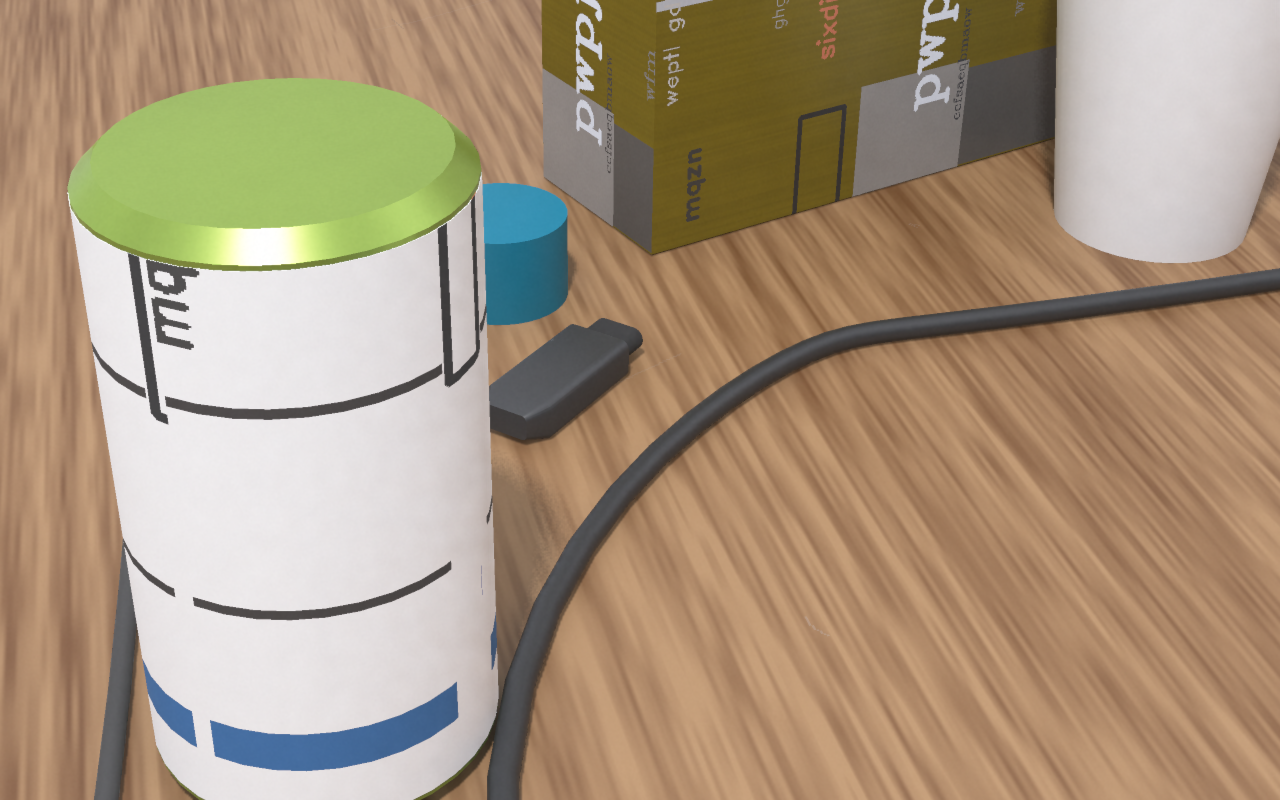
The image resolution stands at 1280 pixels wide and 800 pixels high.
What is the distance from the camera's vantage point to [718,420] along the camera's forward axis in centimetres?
46.3

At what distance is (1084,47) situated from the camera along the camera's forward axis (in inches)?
20.30

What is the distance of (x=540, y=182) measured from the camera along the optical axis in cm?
57.6

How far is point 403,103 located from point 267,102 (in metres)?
0.023

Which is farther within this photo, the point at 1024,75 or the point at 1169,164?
the point at 1024,75

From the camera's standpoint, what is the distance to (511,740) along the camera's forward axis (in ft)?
1.169

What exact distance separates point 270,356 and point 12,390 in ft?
0.685

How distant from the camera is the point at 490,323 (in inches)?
19.74

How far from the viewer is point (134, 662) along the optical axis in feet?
1.256

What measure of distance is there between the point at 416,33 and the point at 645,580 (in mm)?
330

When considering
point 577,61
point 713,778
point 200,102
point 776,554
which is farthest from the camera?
point 577,61

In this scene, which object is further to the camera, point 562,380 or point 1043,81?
point 1043,81

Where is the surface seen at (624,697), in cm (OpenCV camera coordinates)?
(-0.3, 5.9, 37.6)

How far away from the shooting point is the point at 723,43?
0.514m

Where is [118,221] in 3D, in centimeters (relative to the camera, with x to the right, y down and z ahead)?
(-7.9, -2.7, 28.5)

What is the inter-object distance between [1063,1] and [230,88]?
27.8cm

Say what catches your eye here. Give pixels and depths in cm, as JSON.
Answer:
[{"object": "can", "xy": [298, 432], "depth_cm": 29.5}]

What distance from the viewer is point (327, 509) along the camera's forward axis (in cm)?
30.4
